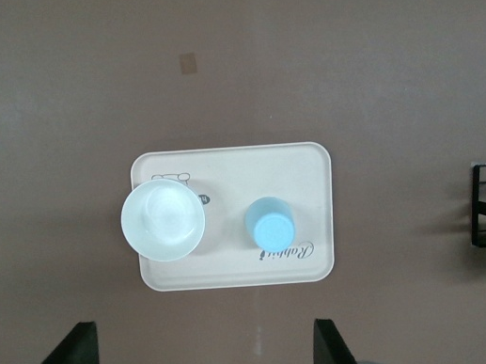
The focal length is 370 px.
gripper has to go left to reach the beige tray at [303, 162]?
nope

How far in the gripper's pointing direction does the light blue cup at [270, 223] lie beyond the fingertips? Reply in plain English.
About 320 mm along the axis.

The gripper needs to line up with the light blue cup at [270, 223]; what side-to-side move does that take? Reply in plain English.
Around 63 mm right.

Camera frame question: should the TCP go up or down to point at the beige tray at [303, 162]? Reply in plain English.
In the picture, up.

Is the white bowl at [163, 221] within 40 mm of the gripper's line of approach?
nope

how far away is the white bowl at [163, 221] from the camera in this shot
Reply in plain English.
About 556 mm.

